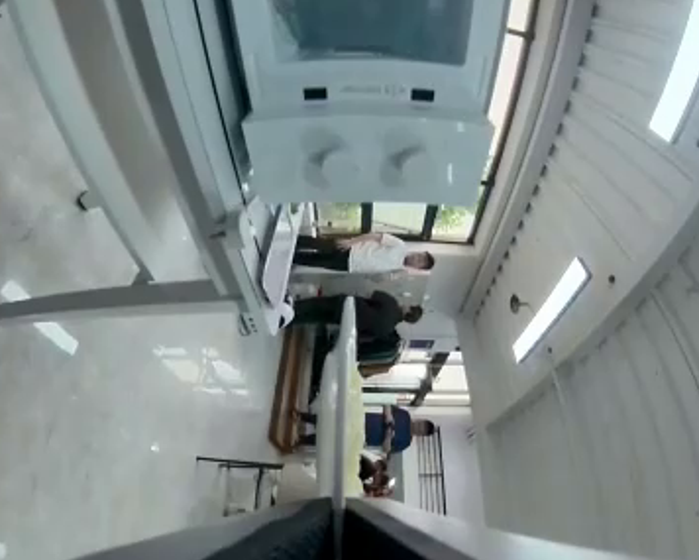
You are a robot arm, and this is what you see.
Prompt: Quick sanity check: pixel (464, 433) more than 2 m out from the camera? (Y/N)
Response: Y

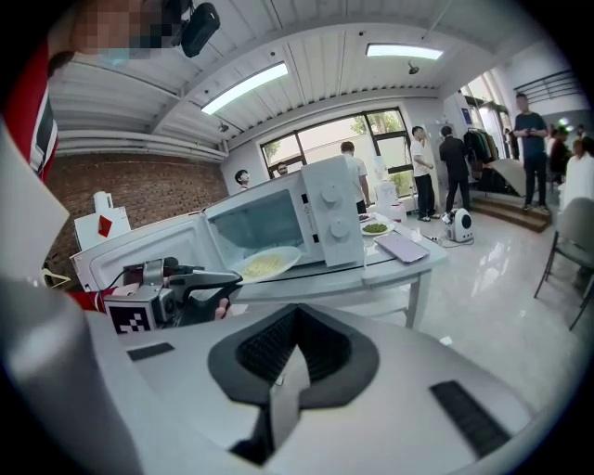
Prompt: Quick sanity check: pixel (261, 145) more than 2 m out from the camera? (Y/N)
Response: Y

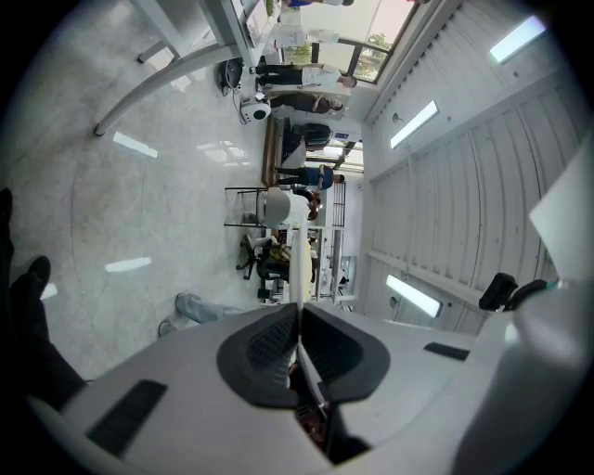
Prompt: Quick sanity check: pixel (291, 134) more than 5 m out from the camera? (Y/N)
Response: N

